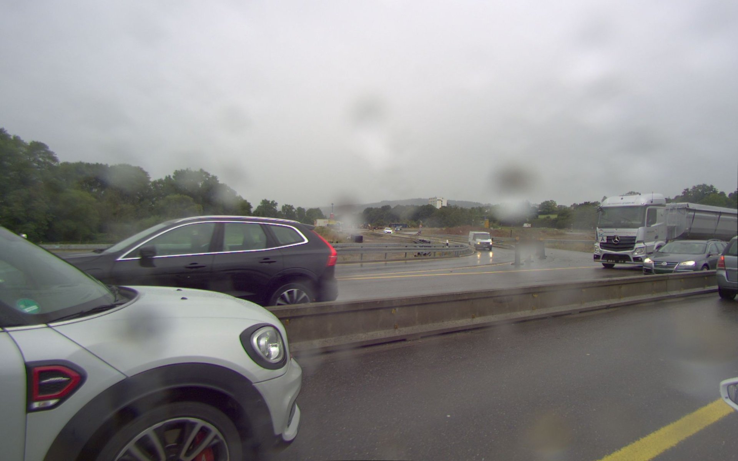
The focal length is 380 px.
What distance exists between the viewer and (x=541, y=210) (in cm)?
2265

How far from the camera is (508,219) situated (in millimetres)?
23487

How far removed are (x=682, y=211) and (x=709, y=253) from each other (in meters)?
13.4

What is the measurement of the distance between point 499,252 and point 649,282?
1435cm

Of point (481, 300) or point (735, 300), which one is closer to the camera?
point (481, 300)

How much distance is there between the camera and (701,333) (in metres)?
10.6

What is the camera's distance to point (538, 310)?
6.82 m

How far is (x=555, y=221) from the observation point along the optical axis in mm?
22381

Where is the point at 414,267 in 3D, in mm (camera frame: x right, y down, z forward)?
(1720, 1358, 15394)

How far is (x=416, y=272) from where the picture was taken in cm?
1373

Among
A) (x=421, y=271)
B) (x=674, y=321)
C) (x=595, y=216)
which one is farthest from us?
(x=595, y=216)

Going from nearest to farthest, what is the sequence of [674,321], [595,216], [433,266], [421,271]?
[674,321] < [421,271] < [433,266] < [595,216]

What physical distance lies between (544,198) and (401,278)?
1443cm

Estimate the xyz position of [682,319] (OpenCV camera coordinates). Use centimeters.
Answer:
(776, 208, 944)

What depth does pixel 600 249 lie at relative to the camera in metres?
19.2

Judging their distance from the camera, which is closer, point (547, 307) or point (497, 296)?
point (497, 296)

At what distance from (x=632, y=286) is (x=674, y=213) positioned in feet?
49.8

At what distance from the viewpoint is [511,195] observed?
76.2 ft

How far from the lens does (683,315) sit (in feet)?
30.6

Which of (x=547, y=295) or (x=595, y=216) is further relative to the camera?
(x=595, y=216)

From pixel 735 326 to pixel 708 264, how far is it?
56.4 inches

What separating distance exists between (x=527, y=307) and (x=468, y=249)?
31.0 meters

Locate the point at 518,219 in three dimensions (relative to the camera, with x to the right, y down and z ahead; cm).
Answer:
(901, -83, 2319)
